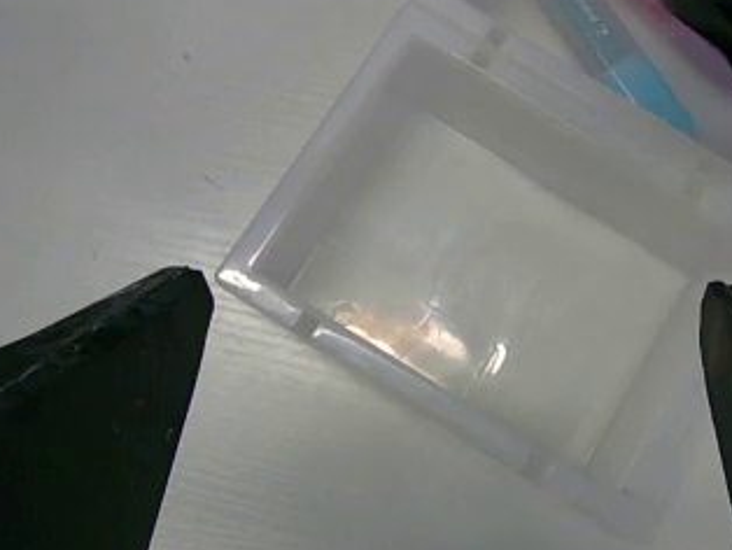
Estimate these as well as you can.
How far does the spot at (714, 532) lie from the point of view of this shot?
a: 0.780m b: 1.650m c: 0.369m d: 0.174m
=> c: 0.369m
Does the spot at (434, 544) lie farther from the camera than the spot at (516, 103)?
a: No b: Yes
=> b: Yes
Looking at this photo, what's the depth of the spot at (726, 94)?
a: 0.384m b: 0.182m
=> a: 0.384m
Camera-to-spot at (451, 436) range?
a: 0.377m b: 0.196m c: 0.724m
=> a: 0.377m
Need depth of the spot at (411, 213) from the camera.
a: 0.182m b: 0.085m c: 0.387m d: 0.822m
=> c: 0.387m
